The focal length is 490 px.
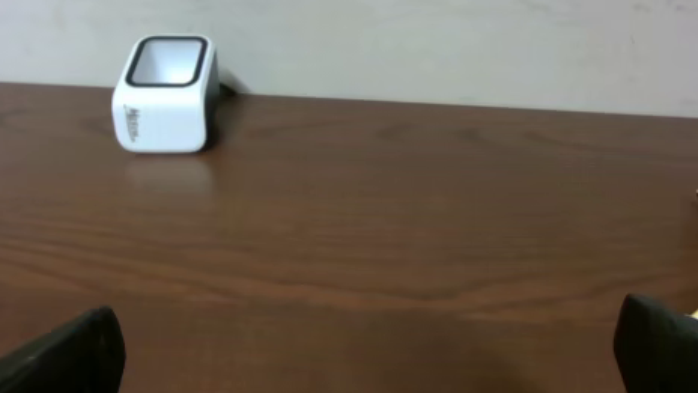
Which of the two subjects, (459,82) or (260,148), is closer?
(260,148)

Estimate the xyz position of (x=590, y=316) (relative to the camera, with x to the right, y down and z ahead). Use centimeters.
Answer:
(16.1, 8.0, 32.5)

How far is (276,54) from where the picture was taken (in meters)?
0.592

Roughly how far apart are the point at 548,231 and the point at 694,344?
34.5 centimetres

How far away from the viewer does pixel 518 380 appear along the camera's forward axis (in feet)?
0.933

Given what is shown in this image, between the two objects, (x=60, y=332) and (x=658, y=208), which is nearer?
(x=60, y=332)

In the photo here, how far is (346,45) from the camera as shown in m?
0.579

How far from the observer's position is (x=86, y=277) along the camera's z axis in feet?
1.143

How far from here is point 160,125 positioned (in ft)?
1.542

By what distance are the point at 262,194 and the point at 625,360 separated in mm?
370

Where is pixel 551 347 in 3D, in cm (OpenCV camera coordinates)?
(12.6, 9.3, 30.5)

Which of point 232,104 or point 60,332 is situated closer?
point 60,332

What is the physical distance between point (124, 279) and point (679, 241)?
1.406 feet

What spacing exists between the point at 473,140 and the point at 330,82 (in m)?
0.195

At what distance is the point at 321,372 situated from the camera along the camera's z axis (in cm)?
28.8

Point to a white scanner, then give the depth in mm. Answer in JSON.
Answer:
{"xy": [164, 95], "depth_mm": 458}

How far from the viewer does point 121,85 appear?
464 millimetres

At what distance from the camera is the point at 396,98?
2.008 ft
